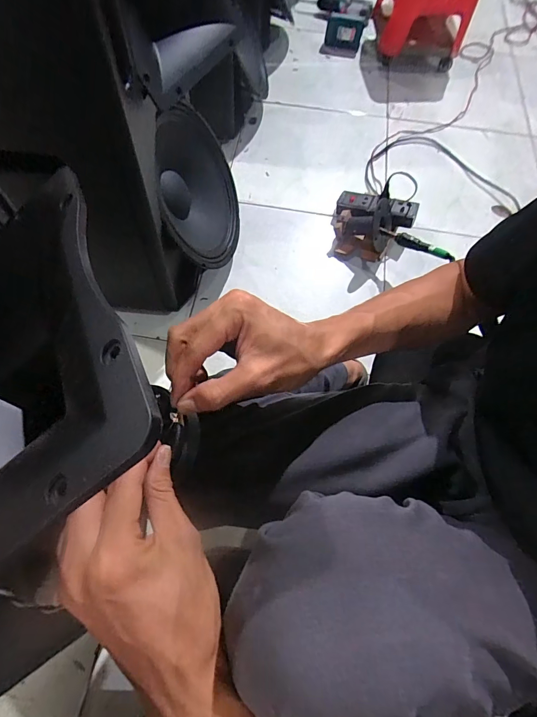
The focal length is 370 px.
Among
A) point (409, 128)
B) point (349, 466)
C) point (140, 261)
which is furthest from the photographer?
point (409, 128)

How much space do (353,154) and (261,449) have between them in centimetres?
91.8

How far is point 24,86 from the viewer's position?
0.353 metres

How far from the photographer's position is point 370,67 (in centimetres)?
112.2

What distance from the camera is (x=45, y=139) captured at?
404 millimetres

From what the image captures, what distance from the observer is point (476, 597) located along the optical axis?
0.176 m

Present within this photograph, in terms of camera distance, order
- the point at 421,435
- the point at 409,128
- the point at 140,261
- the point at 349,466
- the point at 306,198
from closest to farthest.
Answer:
the point at 349,466 → the point at 421,435 → the point at 140,261 → the point at 306,198 → the point at 409,128

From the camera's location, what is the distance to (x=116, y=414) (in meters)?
0.110

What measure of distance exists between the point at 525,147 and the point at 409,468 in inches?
44.45

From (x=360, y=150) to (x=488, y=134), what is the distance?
38.6 centimetres

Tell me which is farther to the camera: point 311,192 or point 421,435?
point 311,192

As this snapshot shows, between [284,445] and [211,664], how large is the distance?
0.160 meters

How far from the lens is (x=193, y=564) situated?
19.7cm

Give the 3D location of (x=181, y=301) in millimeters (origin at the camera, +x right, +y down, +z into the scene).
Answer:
(-173, -113, 709)

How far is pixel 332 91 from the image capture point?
41.74 inches

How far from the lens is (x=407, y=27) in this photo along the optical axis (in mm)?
1077

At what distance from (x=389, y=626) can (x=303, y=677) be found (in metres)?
0.038

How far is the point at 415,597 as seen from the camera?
5.96 inches

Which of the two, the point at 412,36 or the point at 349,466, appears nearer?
the point at 349,466

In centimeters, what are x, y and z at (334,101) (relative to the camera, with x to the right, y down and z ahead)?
(18.3, -72.0, 103.5)

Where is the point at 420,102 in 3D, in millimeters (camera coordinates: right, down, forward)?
(431, -732, 1072)

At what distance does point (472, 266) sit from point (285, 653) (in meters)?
0.376

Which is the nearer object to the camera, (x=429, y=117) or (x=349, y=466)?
(x=349, y=466)
